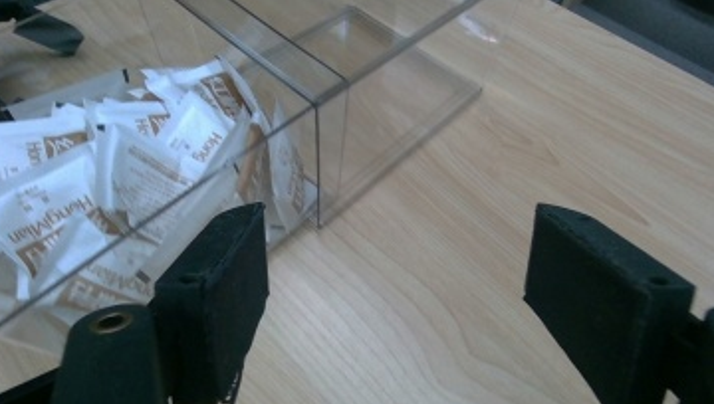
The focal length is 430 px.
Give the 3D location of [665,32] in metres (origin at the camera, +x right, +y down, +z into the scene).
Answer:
(1.042, -0.573, 1.439)

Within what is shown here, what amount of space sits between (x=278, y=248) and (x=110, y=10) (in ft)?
0.944

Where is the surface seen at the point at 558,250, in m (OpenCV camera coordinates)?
(0.041, 0.010, 0.088)

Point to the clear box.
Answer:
(377, 76)

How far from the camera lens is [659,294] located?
0.212 feet

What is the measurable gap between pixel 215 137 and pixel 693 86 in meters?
0.408

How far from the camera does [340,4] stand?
0.395 m

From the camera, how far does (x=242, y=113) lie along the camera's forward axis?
226 millimetres

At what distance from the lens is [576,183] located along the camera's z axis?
310mm

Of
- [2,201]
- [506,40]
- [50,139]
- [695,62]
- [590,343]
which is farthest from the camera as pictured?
[695,62]

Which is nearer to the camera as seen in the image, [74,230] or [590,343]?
[590,343]

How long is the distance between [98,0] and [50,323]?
35.0 cm

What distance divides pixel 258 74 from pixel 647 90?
339 millimetres

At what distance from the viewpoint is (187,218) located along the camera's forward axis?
193mm

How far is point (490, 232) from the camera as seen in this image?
0.283m

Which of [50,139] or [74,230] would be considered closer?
[74,230]

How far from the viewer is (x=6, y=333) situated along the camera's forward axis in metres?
0.141

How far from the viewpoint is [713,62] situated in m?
1.365
